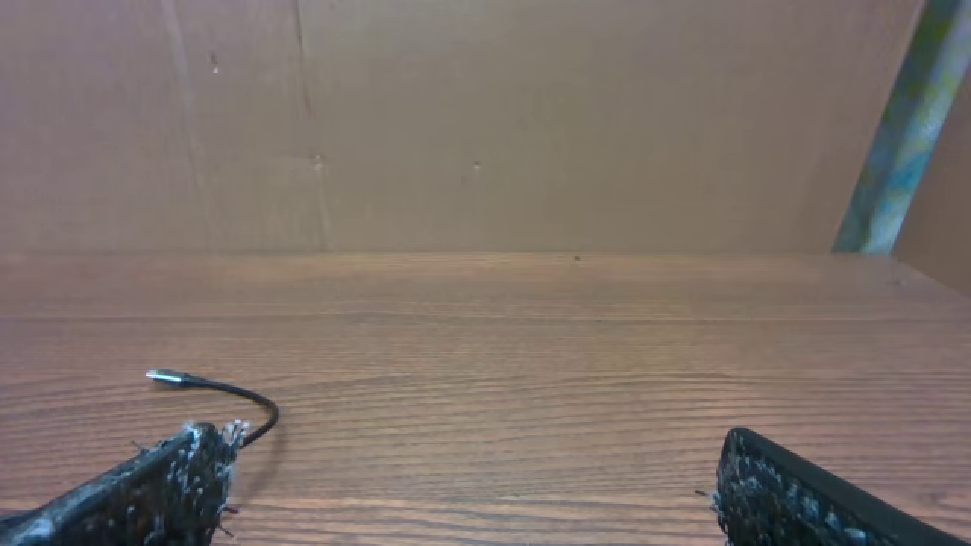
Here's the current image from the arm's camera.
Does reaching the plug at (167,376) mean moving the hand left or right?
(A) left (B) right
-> A
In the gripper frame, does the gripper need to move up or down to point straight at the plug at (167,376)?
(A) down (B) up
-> A
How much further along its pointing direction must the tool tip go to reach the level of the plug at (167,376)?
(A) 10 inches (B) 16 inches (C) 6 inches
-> A
